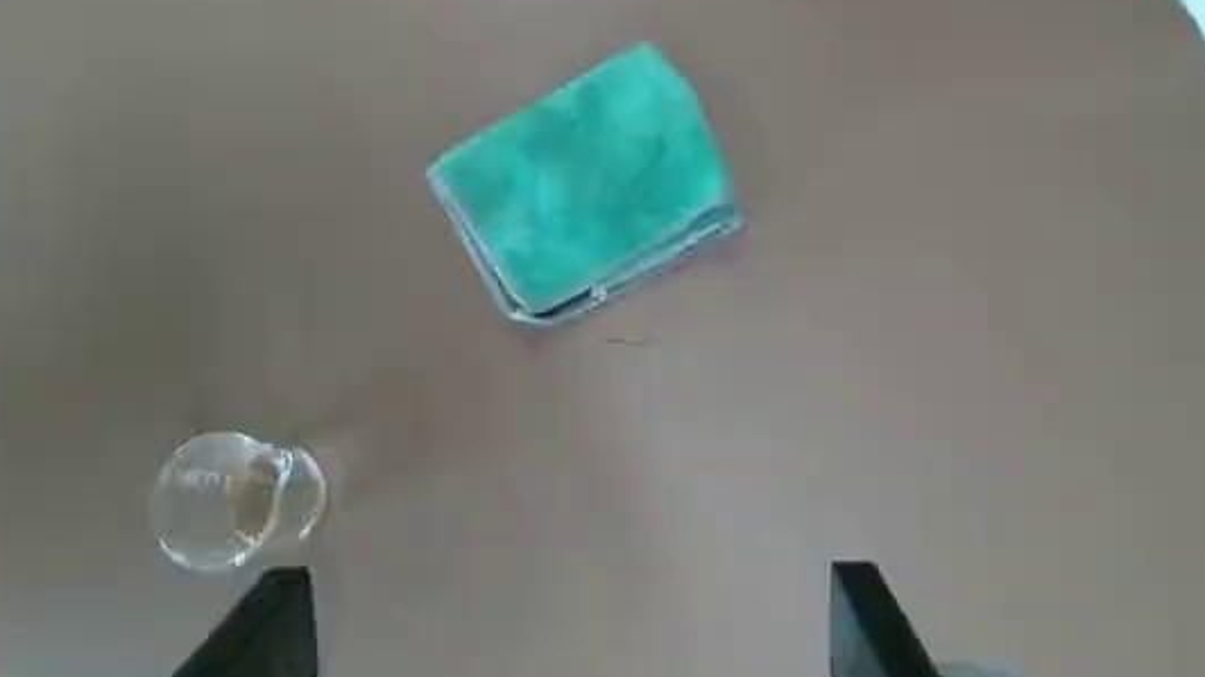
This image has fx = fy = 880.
need width of the green cloth
Give it in inches. Leave out the unit.
5.8
How far back from the lens is the green cloth (inches)? Leave out the unit.
19.1
